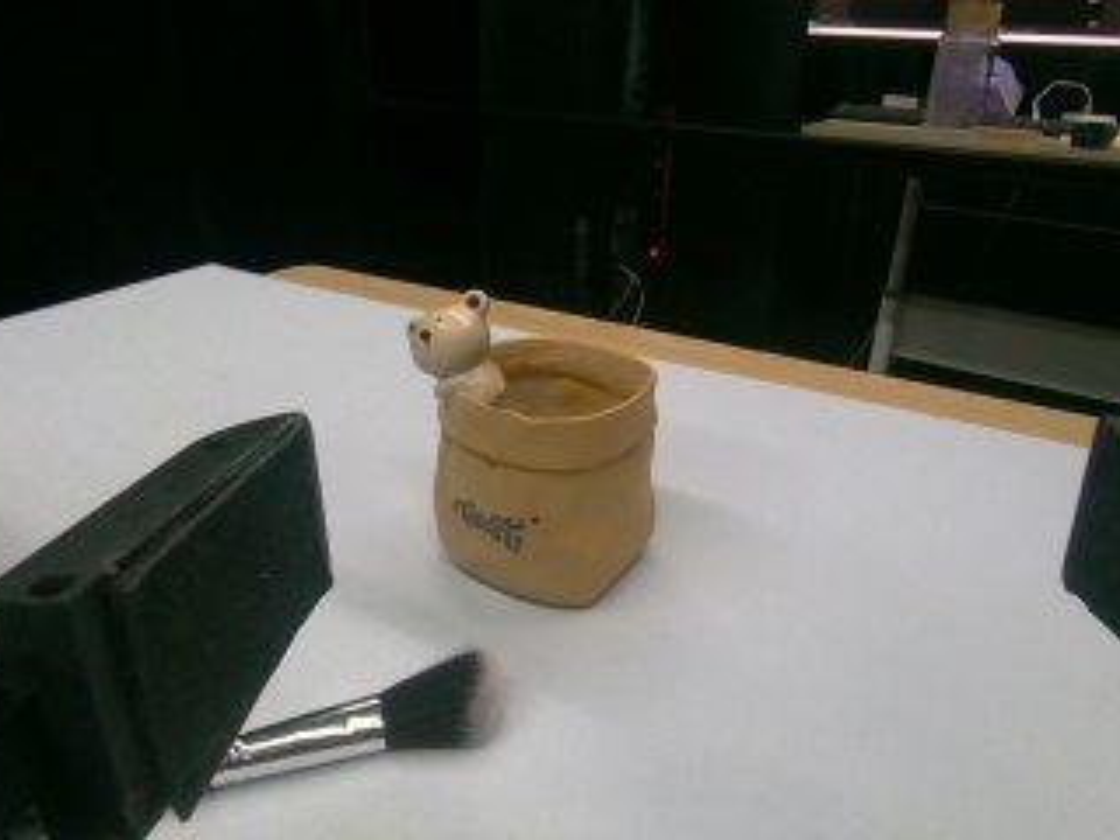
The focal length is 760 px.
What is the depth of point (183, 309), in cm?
55.2
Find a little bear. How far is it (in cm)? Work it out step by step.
Position in the image: (446, 330)
Edges: (415, 358), (488, 344)
Size in pixels = sqrt((488 - 415)^2 + (358 - 344)^2) = 74 px
Real size: about 2.4 cm
Depth = focal length * real size / size in pixels = 760 * 2.4 / 74 = 24.6 cm
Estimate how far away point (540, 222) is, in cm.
161.2
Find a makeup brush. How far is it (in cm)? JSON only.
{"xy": [435, 712], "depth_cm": 21.6}
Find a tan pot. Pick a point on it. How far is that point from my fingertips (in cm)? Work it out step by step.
Where the fingertips would meet: pixel (691, 464), depth: about 11.2 cm
Tan pot: pixel (544, 488), depth: about 25.0 cm
Ahead = object depth - fingertip depth = 25.0 - 11.2 = 13.8 cm
Right of the fingertips: about -3.7 cm
Down from the fingertips: about 1.6 cm
Distance = sqrt(ahead^2 + right^2 + down^2) = sqrt(13.8^2 + (-3.7)^2 + 1.6^2) = 14.4 cm
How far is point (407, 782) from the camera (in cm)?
21.0
